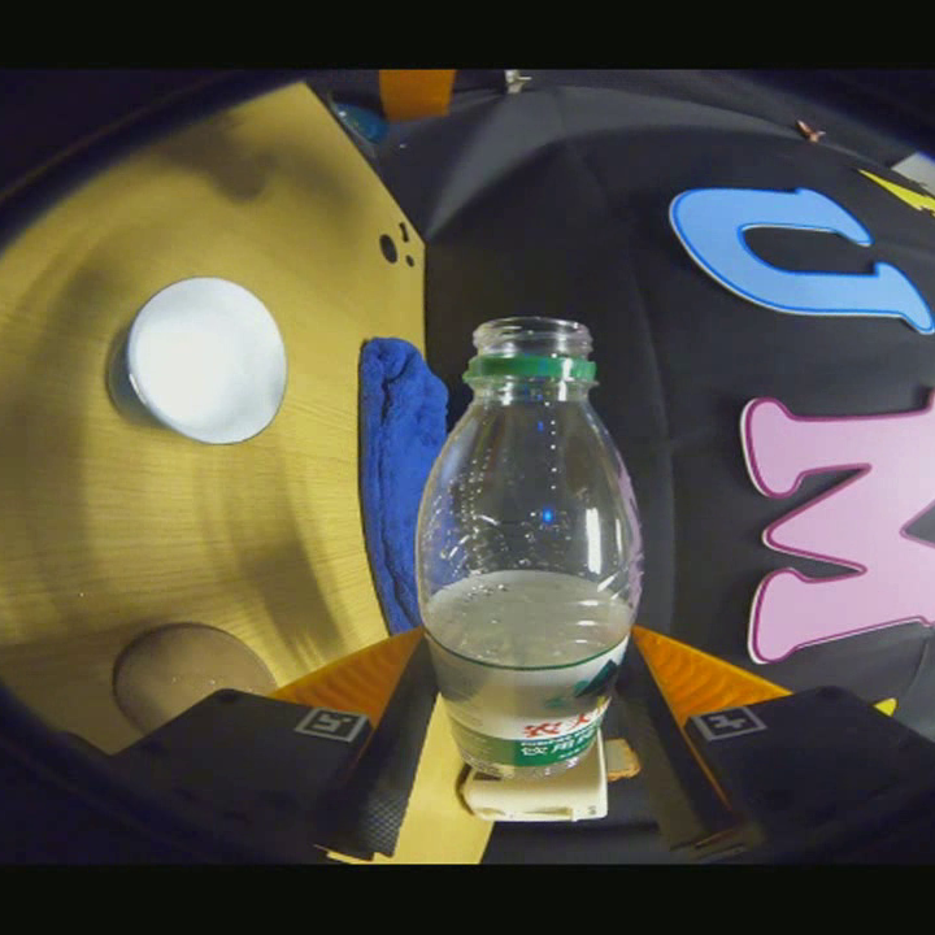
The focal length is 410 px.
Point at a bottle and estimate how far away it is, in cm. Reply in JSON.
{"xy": [527, 536], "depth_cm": 9.6}
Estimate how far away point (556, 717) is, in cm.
10.3
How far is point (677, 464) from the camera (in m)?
0.468
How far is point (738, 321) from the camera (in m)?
0.424
